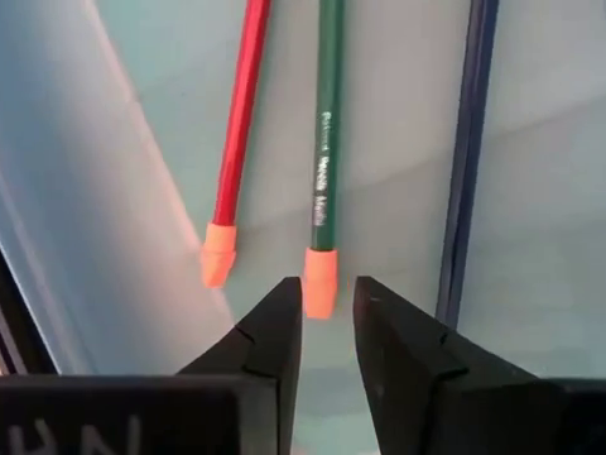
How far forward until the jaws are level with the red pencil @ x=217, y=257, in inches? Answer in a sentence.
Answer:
The red pencil @ x=217, y=257 lies ahead of the gripper tips, along the gripper axis, by 1.4 in.
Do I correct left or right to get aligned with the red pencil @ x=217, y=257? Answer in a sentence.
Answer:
Measured against the claw, the red pencil @ x=217, y=257 lies left.
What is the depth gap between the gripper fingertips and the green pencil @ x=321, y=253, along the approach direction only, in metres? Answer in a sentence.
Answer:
Only counting the approach direction, the green pencil @ x=321, y=253 is forward of the fingertip plane by 0.027 m.
